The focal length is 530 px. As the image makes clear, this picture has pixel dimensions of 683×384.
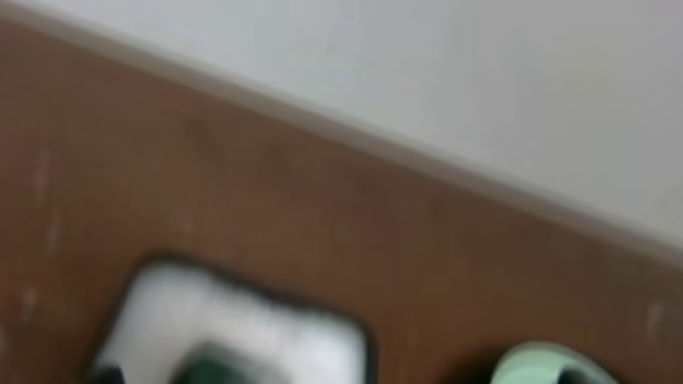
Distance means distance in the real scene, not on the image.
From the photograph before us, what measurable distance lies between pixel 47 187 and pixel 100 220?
50 millimetres

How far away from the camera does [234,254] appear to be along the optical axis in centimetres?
45.6

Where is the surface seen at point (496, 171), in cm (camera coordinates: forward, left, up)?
(72.9, -21.3, 2.7)

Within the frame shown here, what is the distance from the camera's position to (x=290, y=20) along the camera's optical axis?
57.6cm

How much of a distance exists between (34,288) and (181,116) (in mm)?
244

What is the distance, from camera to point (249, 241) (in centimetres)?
47.4

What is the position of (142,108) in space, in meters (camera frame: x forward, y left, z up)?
(0.535, 0.202, 0.085)

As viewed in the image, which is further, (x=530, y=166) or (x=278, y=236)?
(x=530, y=166)

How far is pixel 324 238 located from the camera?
51.3 cm

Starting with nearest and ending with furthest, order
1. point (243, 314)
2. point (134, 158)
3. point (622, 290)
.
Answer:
point (243, 314) < point (134, 158) < point (622, 290)

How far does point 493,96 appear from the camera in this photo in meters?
0.648

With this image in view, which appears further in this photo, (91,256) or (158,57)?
(158,57)

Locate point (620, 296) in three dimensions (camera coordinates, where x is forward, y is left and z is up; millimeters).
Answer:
(655, -348, -131)

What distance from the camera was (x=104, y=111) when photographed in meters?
0.512

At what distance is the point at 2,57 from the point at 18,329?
11.72 inches

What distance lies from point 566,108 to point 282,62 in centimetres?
35.5

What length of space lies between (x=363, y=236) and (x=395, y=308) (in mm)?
85

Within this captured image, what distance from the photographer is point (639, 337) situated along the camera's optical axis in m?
0.612

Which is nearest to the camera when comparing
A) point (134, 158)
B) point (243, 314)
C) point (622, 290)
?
point (243, 314)

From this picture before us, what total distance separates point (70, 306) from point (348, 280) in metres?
0.232

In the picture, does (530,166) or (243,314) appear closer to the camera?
(243,314)

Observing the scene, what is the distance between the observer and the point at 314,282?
18.52 inches

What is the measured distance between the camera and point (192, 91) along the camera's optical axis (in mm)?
589
